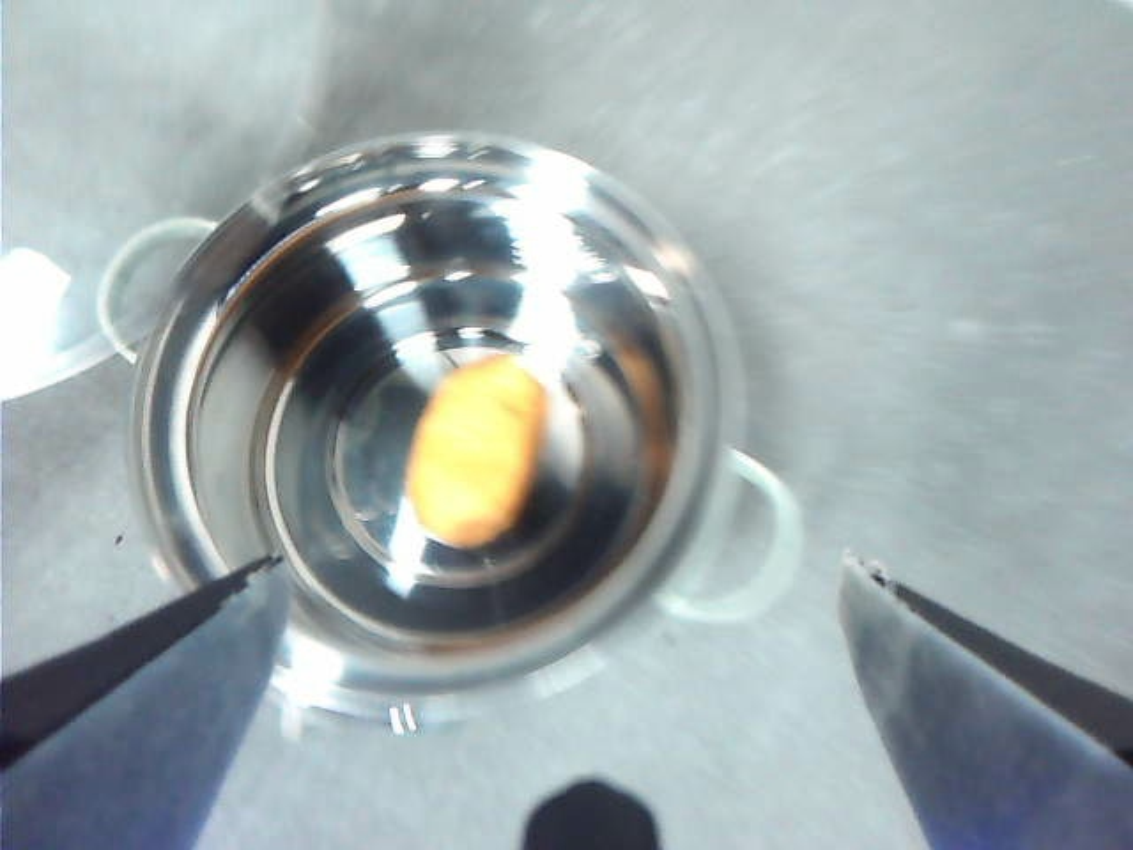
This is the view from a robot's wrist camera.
What would you say the width of the potato at (480, 448) is?
0.055 meters, roughly.
What's your best estimate of how long the potato at (480, 448) is?
0.089 meters.
Depth estimate for the potato at (480, 448), please.
That's 0.339 meters.
